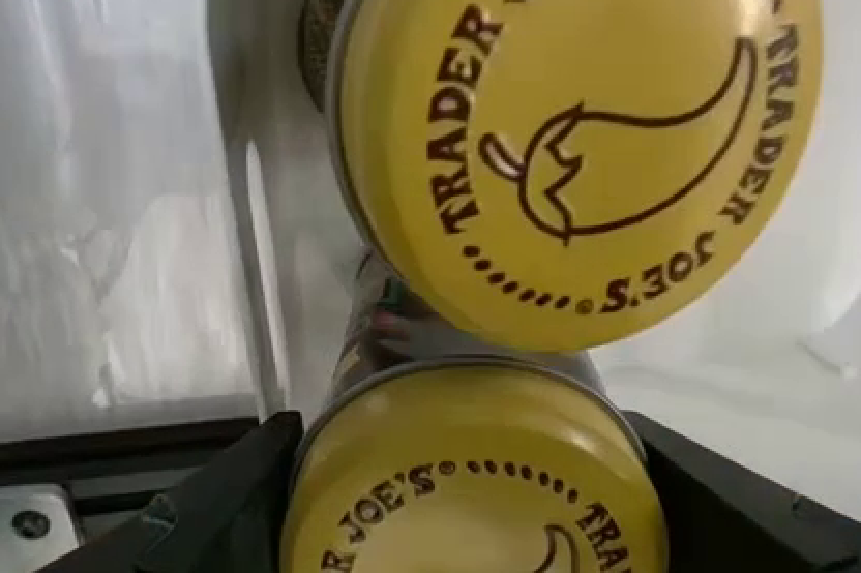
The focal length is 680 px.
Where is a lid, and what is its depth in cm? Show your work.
Position in the image: (477, 536)
Edge pixels: (284, 536), (665, 536)
Span in pixels = 665 - 284 = 381 px
True span ≈ 4.4 cm
Distance from the camera = focal length × true span / span in pixels = 680 × 4.4 / 381 = 7.9 cm
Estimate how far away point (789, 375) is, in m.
0.207
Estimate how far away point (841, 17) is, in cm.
17.3
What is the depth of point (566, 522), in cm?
7.6
